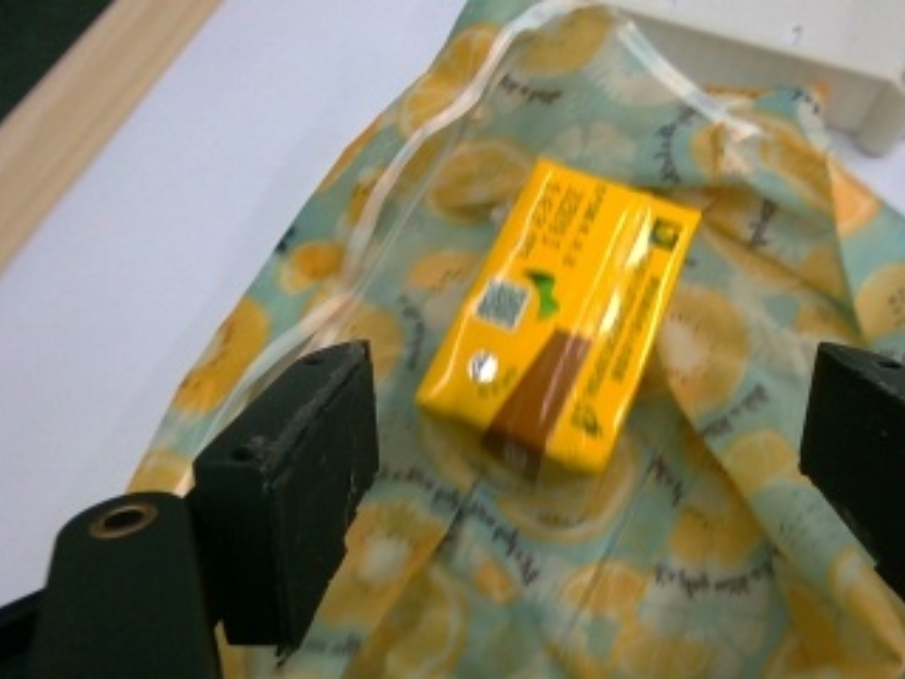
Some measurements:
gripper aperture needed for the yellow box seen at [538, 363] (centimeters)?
3.8 centimeters
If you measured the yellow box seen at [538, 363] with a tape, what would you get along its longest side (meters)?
0.065 meters
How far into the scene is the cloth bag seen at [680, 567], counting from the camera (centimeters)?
20.4 centimeters
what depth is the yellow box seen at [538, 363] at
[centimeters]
12.4 centimeters
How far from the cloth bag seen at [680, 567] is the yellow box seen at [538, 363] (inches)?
4.6 inches
